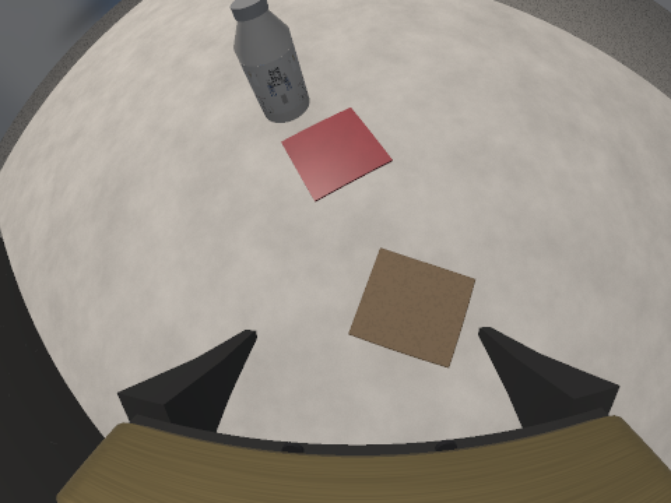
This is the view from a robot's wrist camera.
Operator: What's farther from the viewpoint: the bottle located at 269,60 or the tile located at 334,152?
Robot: the tile
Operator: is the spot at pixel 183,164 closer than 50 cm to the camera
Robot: yes
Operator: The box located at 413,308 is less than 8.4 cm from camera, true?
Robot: no
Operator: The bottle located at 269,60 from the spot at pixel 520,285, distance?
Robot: 28.7 cm
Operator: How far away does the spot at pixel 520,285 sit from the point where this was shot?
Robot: 22.6 cm
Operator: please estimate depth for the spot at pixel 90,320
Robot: 28.3 cm
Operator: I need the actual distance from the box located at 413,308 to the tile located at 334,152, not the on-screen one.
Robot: 16.6 cm
